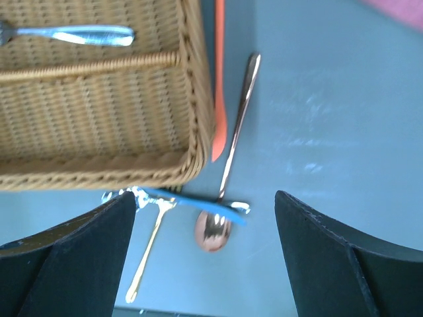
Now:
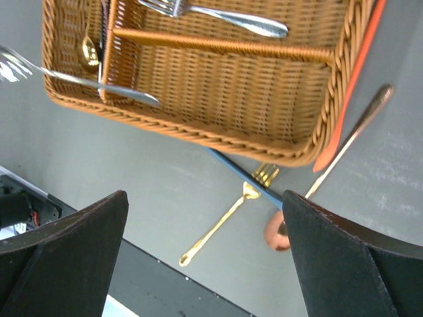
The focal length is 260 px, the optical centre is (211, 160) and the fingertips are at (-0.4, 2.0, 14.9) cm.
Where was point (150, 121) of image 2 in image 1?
[15, 179]
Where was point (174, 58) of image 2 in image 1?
[24, 94]
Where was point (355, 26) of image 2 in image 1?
[188, 20]
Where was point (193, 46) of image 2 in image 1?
[41, 78]
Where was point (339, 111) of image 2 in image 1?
[206, 112]
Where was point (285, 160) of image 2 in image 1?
[173, 179]
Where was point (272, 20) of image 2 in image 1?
[115, 26]
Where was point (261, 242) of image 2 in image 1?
[196, 246]
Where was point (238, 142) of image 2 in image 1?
[122, 175]
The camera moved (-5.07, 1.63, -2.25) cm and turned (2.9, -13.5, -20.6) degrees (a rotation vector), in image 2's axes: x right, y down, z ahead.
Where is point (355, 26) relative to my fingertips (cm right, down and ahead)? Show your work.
Same point in image 1: (188, 20)
Lens distortion: small
Corrected for the turn = (188, 20) rotated by (-2.9, 13.5, 20.6) degrees = (297, 44)
Disparity in x = 297 - 355 = -58 px
Pixels from centre = 297 - 211 = 86 px
Depth = (focal length * move right - pixels from centre * move ahead) / disparity = (260 * (-5.07) - 86 * (-2.25)) / (-58) = (-1318.2 - (-193.5)) / (-58) = -1124.7 / (-58) = 19.4 cm
Right of the camera ≈ 10.9 cm
Down from the camera ≈ -10.2 cm
From the fingertips = (right, down, depth) - fingertips = (10.9, -10.2, 19.4) - (-0.4, 2.0, 14.9) = (11.3, -12.2, 4.5) cm
Between the fingers? no
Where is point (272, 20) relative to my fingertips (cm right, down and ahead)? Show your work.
Same point in image 1: (115, 26)
Lens distortion: small
Corrected for the turn = (115, 26) rotated by (-2.9, 13.5, 20.6) degrees = (227, 33)
Disparity in x = 227 - 272 = -45 px
Pixels from centre = 227 - 211 = 16 px
Depth = (focal length * move right - pixels from centre * move ahead) / disparity = (260 * (-5.07) - 16 * (-2.25)) / (-45) = (-1318.2 - (-36)) / (-45) = -1282.2 / (-45) = 28.5 cm
Right of the camera ≈ 6.8 cm
Down from the camera ≈ -15.6 cm
From the fingertips = (right, down, depth) - fingertips = (6.8, -15.6, 28.5) - (-0.4, 2.0, 14.9) = (7.2, -17.6, 13.6) cm
Between the fingers? no
